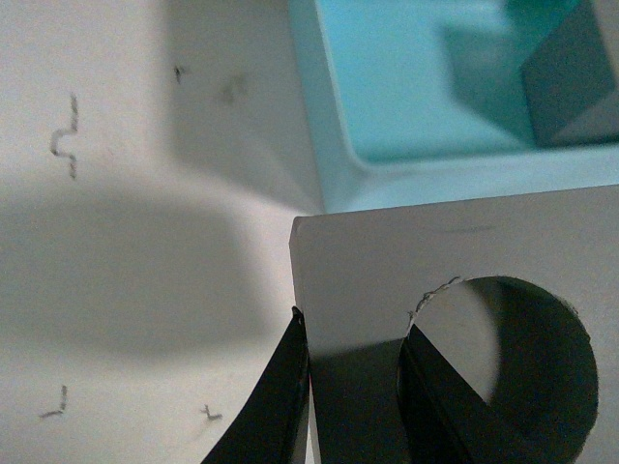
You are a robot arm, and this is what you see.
Query: How far does the camera sit from the cube at <436, 250> (inches)? Tell me briefly.
Result: The cube at <436, 250> sits about 3.6 in away.
Query: Can you tell how far the point at <261, 164> is from the camera (inches)? Tell me briefly.
Result: Its depth is about 11.6 in.
Query: Give an estimate of the distance between the cube at <436, 250> and the point at <261, 164>. (in inches) Tell me briefly.
Result: 8.7 in or so.
Query: Would you say the point at <47, 409> is behind the point at <467, 72>, depth-wise, from the camera's view?
Result: No.
